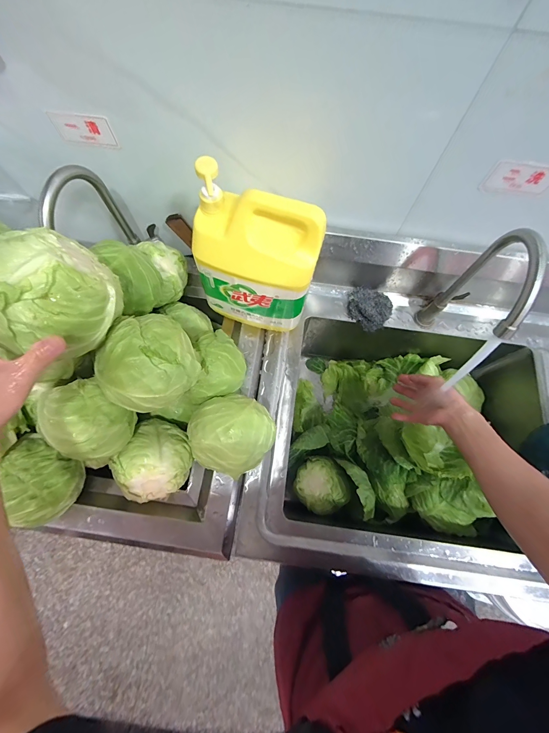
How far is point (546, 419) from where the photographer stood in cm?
61.3

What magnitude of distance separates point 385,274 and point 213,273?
0.371 metres

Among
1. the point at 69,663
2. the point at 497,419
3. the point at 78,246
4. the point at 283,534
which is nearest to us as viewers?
the point at 78,246

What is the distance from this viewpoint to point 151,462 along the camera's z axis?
0.481 meters

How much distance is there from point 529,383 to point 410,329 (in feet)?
0.916

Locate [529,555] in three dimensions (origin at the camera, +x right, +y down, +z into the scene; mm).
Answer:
(313, 231, 372)

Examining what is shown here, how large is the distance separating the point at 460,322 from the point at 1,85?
88.6cm

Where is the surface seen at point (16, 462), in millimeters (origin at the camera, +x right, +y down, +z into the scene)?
(-372, 138, 440)

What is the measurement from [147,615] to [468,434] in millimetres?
1327

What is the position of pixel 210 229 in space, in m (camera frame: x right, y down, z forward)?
(-0.093, -0.200, 0.444)

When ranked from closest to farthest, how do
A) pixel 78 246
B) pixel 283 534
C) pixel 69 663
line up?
1. pixel 78 246
2. pixel 283 534
3. pixel 69 663

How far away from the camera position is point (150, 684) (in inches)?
43.40

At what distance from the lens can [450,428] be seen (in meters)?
0.505

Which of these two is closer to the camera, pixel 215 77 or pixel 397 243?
pixel 215 77

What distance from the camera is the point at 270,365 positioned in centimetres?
62.3

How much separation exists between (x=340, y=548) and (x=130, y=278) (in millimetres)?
564

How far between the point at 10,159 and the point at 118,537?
2.254ft

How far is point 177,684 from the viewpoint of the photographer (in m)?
1.104

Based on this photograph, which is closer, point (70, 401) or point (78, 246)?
point (78, 246)

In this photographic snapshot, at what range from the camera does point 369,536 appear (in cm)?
53.8

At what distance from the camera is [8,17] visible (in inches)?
14.22

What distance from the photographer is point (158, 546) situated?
1.731ft
